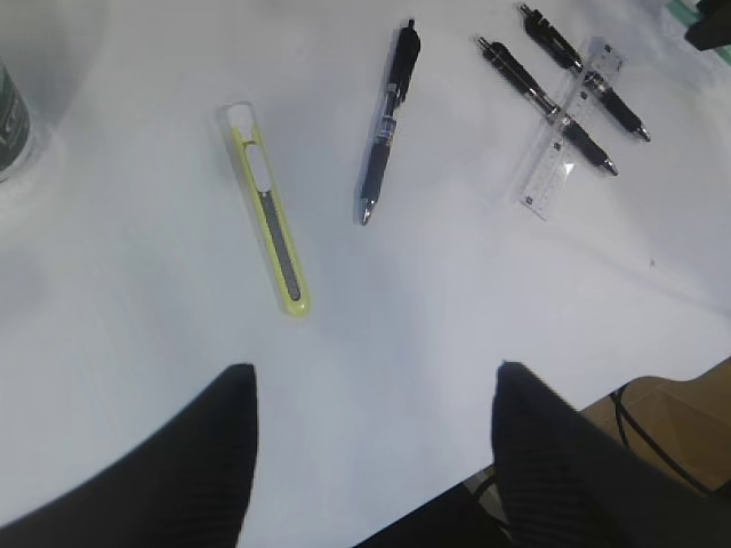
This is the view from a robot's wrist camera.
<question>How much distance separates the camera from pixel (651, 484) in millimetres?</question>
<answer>75 mm</answer>
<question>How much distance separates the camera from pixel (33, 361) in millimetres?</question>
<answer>284 mm</answer>
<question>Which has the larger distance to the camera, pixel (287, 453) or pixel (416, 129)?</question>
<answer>Pixel (416, 129)</answer>
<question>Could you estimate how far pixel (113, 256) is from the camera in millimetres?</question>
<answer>303 mm</answer>
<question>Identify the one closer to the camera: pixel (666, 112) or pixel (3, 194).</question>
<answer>Pixel (3, 194)</answer>
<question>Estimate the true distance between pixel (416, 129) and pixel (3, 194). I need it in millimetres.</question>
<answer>243 mm</answer>
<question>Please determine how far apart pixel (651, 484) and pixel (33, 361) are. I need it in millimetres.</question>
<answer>293 mm</answer>
